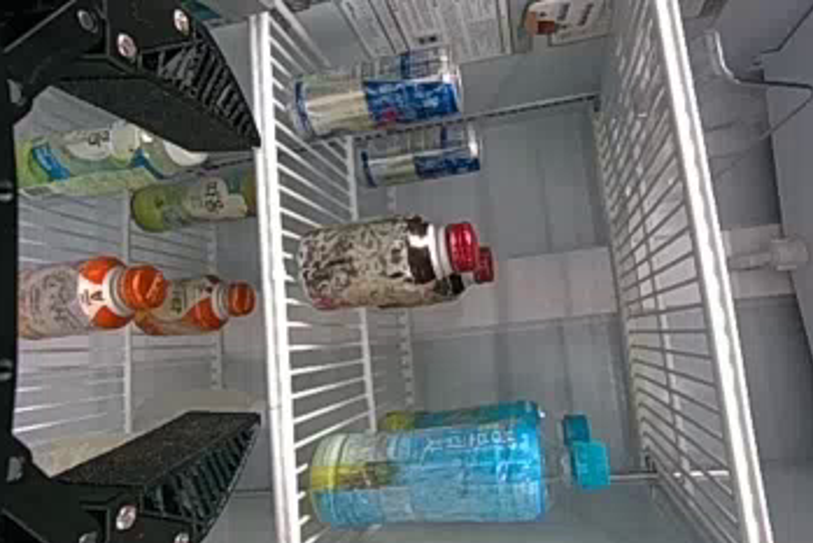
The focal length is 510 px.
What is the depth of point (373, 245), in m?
0.363
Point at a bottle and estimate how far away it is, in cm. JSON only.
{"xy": [82, 297], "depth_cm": 41.5}
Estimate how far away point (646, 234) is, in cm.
46.1
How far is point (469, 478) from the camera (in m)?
0.333
